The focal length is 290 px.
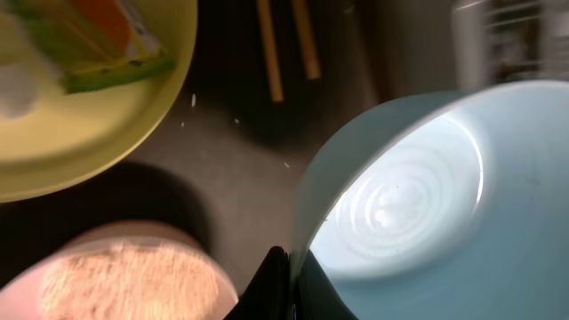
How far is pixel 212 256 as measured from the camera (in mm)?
202

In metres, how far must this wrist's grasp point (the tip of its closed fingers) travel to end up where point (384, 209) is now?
0.050

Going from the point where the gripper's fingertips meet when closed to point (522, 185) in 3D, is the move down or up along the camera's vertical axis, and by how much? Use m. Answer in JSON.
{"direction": "up", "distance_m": 0.024}

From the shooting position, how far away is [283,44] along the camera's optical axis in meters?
0.181

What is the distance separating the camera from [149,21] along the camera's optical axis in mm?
148

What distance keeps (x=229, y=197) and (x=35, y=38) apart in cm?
12.9

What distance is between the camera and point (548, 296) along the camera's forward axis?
11.1cm

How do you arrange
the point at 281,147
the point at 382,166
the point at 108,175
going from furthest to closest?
1. the point at 281,147
2. the point at 108,175
3. the point at 382,166

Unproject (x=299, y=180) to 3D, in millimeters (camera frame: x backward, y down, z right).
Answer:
(-210, 14, 9)

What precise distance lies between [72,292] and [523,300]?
22.7 centimetres

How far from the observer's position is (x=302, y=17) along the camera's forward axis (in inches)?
7.14

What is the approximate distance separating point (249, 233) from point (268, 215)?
0.74 inches

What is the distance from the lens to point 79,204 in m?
0.163

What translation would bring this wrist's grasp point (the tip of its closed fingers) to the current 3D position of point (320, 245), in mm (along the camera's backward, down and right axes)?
(-20, 0, 15)

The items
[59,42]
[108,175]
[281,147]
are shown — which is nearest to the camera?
[59,42]

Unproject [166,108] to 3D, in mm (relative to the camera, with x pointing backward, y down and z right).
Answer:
(-153, -27, -64)

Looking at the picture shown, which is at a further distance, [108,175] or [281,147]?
[281,147]

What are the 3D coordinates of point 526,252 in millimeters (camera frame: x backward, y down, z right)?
(-116, 37, 98)

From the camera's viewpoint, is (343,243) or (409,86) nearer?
(343,243)

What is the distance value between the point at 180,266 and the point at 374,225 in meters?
0.128

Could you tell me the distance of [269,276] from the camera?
7.1 centimetres

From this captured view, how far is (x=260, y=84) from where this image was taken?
7.20 inches

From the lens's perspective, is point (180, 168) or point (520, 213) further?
point (180, 168)

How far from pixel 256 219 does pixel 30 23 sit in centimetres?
16.0

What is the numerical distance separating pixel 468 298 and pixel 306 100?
5.54 inches

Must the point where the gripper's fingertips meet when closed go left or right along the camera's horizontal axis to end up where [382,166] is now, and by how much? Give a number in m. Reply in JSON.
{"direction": "right", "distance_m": 0.039}

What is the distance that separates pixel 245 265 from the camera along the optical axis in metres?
0.213
